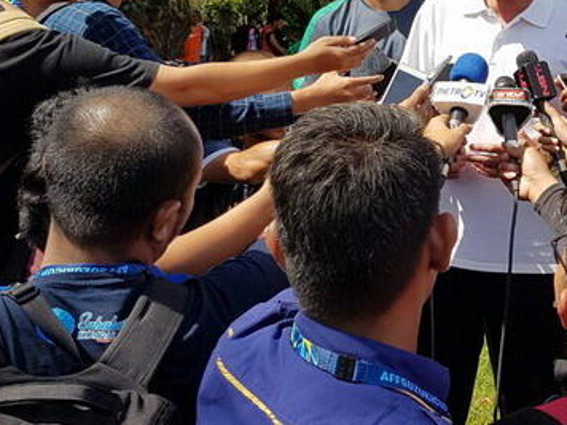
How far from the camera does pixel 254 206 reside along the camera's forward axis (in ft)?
6.84

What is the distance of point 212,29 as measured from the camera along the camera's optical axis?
1868 centimetres

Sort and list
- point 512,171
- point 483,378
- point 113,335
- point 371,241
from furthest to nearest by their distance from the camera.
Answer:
1. point 483,378
2. point 512,171
3. point 113,335
4. point 371,241

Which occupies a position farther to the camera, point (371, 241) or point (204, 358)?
point (204, 358)

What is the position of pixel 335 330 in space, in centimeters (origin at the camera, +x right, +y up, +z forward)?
(8, -18, 141)

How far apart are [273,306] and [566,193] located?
2.12ft

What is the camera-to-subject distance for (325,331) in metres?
1.40

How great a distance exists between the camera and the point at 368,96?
9.27ft

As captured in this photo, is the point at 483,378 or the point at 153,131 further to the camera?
the point at 483,378

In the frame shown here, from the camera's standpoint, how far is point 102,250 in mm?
1782

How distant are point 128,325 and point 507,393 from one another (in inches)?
67.2

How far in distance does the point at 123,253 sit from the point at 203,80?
0.95 metres

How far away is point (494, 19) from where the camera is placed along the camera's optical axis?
288 centimetres

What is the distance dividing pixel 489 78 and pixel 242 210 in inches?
43.2

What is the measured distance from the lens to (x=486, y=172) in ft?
8.63

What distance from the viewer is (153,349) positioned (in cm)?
164

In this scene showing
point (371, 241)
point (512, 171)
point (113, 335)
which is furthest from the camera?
point (512, 171)

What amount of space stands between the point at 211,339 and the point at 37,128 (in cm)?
76

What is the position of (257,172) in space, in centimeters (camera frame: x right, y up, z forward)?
(-7, 11, 259)

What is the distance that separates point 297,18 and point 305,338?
59.9 feet

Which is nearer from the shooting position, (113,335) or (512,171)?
(113,335)

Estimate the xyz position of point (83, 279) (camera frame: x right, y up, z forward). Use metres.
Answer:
(-0.36, -0.12, 1.73)

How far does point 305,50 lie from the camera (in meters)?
2.93
